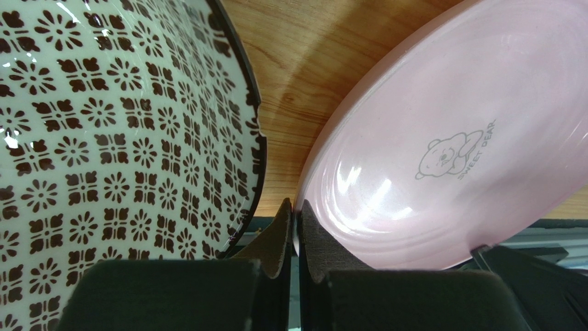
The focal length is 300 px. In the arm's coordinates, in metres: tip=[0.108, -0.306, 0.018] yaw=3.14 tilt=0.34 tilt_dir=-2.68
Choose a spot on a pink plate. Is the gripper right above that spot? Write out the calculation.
Pink plate: pixel (442, 138)
Going straight down, the gripper lands at: (289, 188)
Error right in the picture ≈ 0.084 m
Error up in the picture ≈ 0.020 m
Picture right, in the arm's axes = (cos(yaw), sin(yaw)) = (cos(3.14), sin(3.14)) = (-1.000, 0.002)
Picture up, in the arm's axes = (-sin(yaw), cos(yaw)) = (-0.002, -1.000)
Move = error right × picture right + error up × picture up = 0.084 × (-1.000, 0.002) + 0.020 × (-0.002, -1.000) = (-0.084, -0.020) m
New position = tip + move = (0.108, -0.306) + (-0.084, -0.020) = (0.024, -0.326) m
Distance to move = √((-0.084)² + (-0.020)²) = 0.086 m
Lined up (within 0.02 m)? 0.086 ≥ 0.02, so no
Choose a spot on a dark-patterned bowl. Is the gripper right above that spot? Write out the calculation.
Dark-patterned bowl: pixel (117, 138)
Going straight down, the gripper lands at: (289, 188)
Error right in the picture ≈ -0.069 m
Error up in the picture ≈ 0.043 m
Picture right, in the arm's axes = (cos(yaw), sin(yaw)) = (cos(3.14), sin(3.14)) = (-1.000, 0.002)
Picture up, in the arm's axes = (-sin(yaw), cos(yaw)) = (-0.002, -1.000)
Move = error right × picture right + error up × picture up = -0.069 × (-1.000, 0.002) + 0.043 × (-0.002, -1.000) = (0.069, -0.043) m
New position = tip + move = (0.108, -0.306) + (0.069, -0.043) = (0.177, -0.349) m
Distance to move = √(0.069² + (-0.043)²) = 0.081 m
Lined up (within 0.02 m)? 0.081 ≥ 0.02, so no
